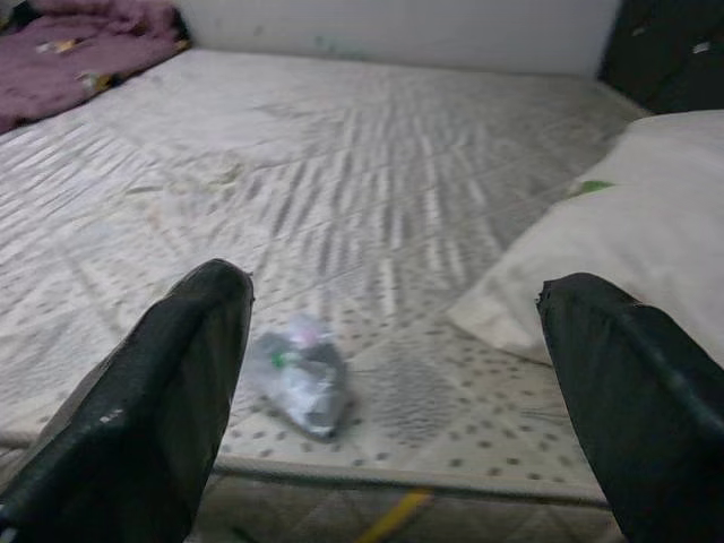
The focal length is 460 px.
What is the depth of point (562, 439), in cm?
34.7
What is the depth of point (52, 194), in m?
0.621
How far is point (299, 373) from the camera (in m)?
0.323
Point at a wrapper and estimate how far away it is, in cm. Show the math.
Pixel: (299, 373)
Edge pixels: (265, 332), (344, 411)
Size in the image = sqrt((344 - 265)^2 + (411 - 332)^2) = 112 px
True size ≈ 8.2 cm
Distance from the camera = focal length * true size / size in the image = 460 * 8.2 / 112 = 33.7 cm
